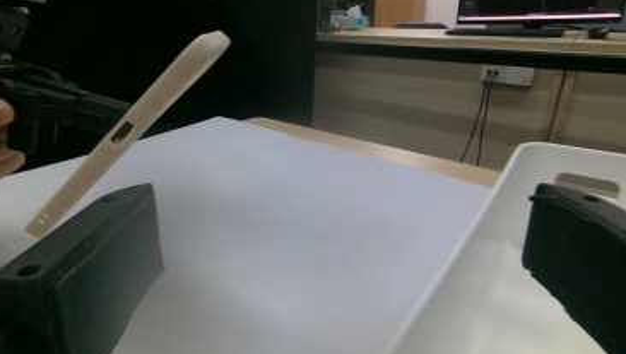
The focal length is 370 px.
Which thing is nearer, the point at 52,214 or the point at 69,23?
the point at 52,214

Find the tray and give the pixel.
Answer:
(493, 248)

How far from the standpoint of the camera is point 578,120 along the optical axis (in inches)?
50.21

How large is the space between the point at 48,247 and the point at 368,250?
28.9 cm

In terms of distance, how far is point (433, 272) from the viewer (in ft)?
0.986

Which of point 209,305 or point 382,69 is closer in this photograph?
point 209,305

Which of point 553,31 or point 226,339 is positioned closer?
point 226,339

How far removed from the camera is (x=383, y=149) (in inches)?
23.84

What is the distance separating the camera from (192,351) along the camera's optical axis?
238 mm

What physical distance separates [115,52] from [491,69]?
136.6 cm

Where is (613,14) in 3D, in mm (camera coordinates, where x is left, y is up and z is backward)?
(-1099, 596, -1359)

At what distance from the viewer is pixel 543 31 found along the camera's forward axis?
4.647ft

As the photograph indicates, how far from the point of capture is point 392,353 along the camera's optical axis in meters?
0.121

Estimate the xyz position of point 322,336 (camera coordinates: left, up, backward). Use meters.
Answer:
(-0.006, -0.105, -0.247)

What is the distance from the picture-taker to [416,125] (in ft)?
5.326

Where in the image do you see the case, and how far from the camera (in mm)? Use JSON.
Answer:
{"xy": [129, 134], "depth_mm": 202}

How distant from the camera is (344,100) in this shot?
1.798 meters

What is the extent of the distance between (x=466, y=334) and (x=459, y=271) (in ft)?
0.280

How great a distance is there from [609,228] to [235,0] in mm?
1705
